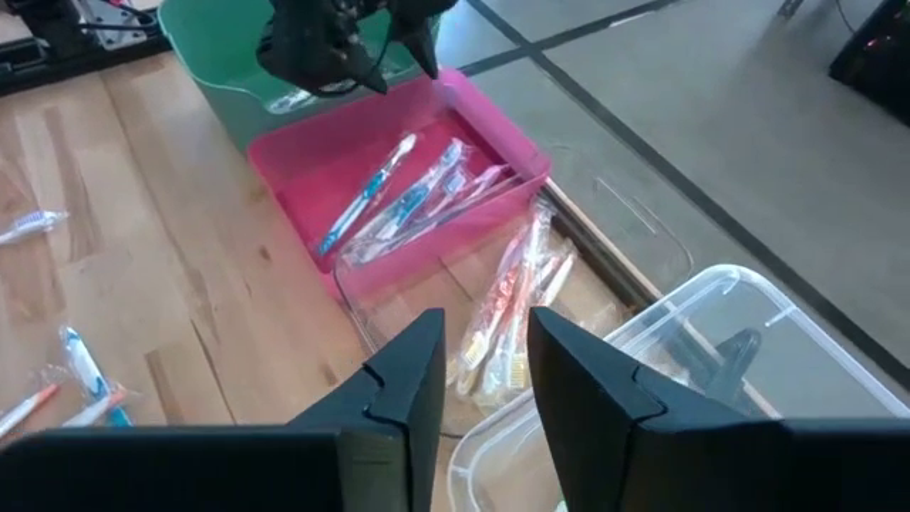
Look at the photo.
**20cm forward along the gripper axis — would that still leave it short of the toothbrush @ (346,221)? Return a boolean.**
True

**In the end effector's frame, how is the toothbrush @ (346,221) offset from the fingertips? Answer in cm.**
Measured from the fingertips in the gripper's own frame, the toothbrush @ (346,221) lies 12.1cm left, 8.2cm down and 36.2cm forward.

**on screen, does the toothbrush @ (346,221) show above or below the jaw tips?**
The toothbrush @ (346,221) appears above the jaw tips in the 2D image.

